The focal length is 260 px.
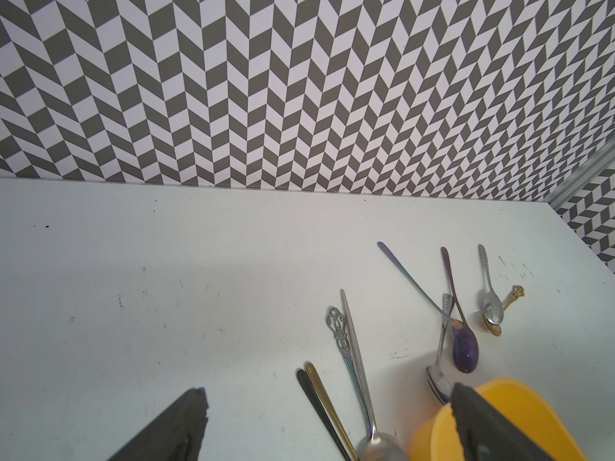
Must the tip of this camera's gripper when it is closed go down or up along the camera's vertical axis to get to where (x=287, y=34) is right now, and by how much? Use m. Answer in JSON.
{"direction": "up", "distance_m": 0.275}

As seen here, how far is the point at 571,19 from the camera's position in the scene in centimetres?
37.6

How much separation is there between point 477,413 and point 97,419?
301mm

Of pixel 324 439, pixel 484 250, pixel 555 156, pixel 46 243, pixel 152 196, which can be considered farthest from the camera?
pixel 555 156

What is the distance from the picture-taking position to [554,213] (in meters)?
0.662

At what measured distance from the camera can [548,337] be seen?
1.311ft

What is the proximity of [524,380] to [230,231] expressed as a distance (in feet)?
1.512

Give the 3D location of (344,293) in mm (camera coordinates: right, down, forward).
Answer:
(54, 86, 365)

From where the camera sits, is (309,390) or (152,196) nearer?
(309,390)

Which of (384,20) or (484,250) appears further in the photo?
(484,250)

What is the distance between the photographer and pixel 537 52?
1.318 feet

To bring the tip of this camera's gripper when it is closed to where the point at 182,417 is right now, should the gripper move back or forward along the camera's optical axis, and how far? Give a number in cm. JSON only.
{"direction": "back", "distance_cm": 2.0}

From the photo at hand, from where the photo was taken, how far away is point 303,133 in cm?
42.2

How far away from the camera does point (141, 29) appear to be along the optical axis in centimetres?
29.6

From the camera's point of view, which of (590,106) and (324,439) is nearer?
(324,439)

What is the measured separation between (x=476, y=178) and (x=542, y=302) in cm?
27.0

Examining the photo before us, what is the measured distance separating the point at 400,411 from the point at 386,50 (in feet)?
1.401

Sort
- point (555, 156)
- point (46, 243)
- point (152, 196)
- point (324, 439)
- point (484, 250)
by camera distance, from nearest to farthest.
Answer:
point (324, 439) → point (46, 243) → point (152, 196) → point (484, 250) → point (555, 156)

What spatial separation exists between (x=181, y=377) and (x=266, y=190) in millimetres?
294

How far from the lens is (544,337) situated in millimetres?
398

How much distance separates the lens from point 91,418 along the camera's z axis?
0.736 ft

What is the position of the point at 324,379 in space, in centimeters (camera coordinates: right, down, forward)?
(1.9, 16.0, 28.6)

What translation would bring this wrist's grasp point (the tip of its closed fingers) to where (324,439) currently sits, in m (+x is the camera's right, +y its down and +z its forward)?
(0.014, 0.142, 0.157)

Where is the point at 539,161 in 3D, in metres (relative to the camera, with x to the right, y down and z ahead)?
(0.535, -0.148, 0.591)

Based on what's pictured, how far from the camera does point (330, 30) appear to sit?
33.1 centimetres

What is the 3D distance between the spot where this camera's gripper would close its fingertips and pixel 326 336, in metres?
0.238

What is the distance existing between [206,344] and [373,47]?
1.328 feet
